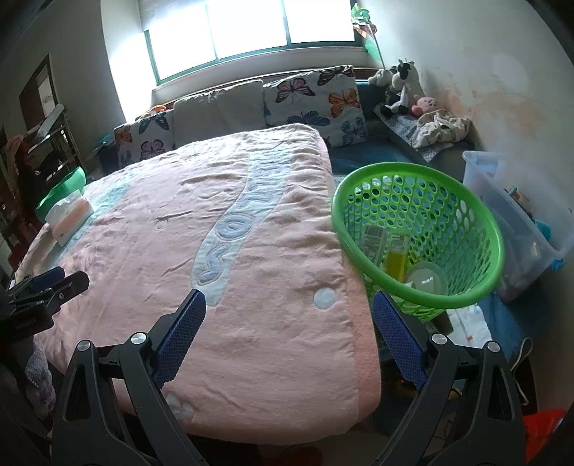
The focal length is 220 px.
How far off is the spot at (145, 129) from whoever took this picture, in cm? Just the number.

108.2

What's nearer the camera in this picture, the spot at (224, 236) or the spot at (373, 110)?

spot at (224, 236)

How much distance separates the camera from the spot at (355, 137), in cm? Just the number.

116.3

